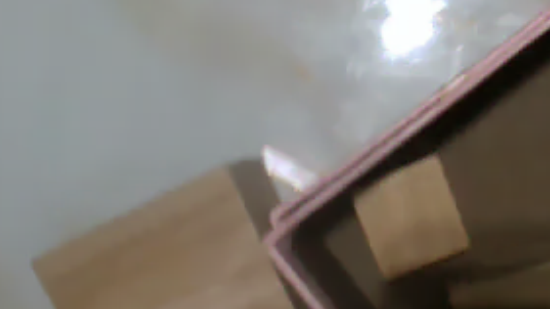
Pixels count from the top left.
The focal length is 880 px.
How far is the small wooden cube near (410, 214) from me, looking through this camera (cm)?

About 26 cm

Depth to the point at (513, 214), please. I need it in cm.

About 29 cm

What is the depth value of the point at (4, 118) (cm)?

About 32 cm

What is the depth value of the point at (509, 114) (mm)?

About 289 mm

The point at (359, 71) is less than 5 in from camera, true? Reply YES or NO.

NO

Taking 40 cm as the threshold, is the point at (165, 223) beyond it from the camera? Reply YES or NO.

NO

